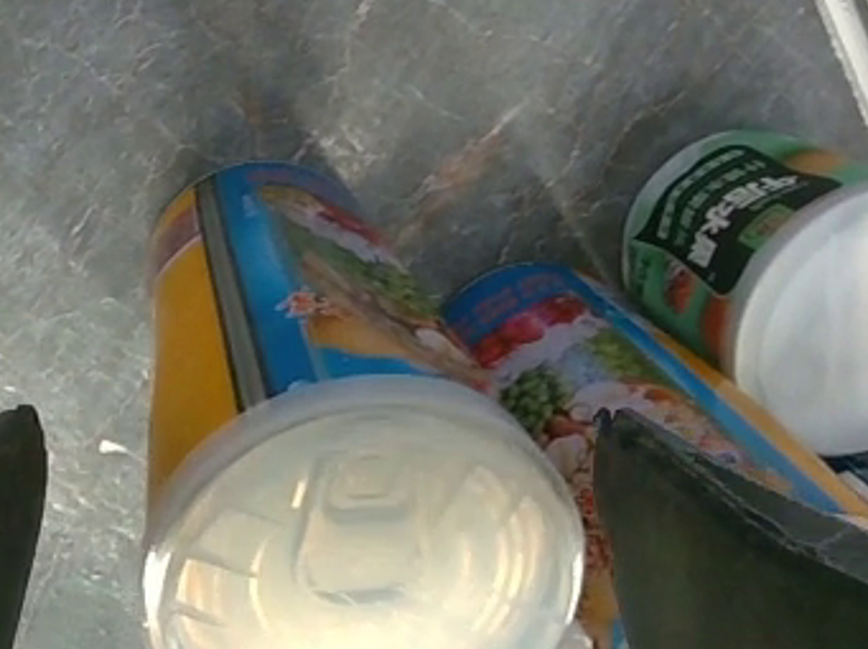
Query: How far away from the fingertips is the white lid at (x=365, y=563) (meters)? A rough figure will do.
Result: 0.02
